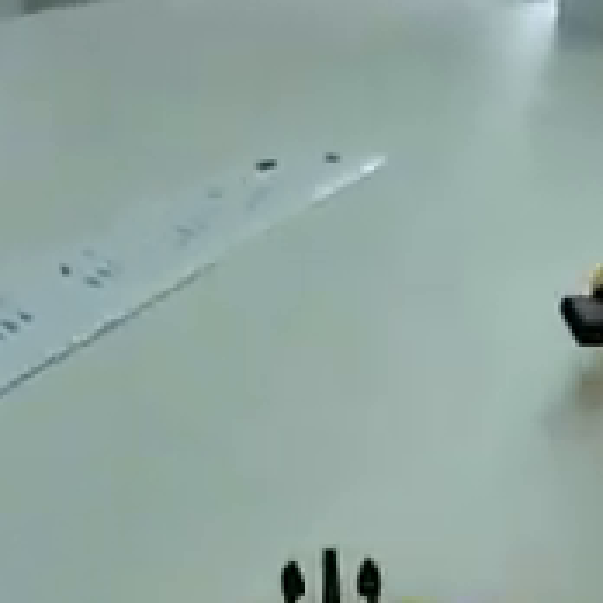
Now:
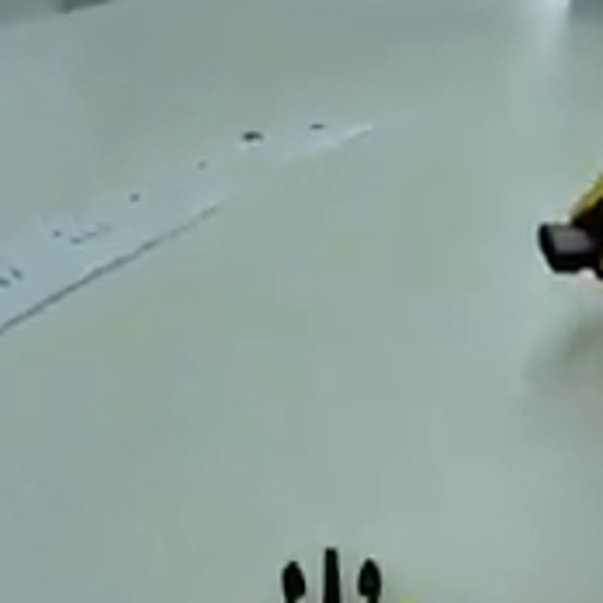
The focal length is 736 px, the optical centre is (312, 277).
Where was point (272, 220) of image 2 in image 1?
[285, 259]
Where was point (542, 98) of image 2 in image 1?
[546, 134]
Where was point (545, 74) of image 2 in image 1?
[545, 108]
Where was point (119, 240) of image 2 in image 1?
[120, 275]
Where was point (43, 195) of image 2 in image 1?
[31, 218]
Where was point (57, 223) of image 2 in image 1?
[49, 251]
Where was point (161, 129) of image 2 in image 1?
[153, 149]
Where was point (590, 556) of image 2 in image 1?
out of view
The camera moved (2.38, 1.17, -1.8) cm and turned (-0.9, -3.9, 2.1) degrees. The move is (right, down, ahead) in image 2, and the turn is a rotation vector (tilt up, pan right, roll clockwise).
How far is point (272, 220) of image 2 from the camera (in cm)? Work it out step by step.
Same point in image 1: (285, 259)
Lens distortion: small
Without the rotation = (285, 259) rotated by (0.9, 3.9, -2.1) degrees = (334, 248)
Shift in x = 334 - 272 = 62 px
Pixels from centre = 334 - 312 = 22 px
Depth = (focal length × move right - pixels from centre × move ahead) / shift = (736 × 2.38 - 22 × (-1.8)) / 62 = (1751.68 - (-39.6)) / 62 = 1791.28 / 62 = 28.9 cm
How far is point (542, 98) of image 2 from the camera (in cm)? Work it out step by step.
Same point in image 1: (546, 134)
Lens distortion: too large to triangulate
Estimated depth ≈ 41.9 cm
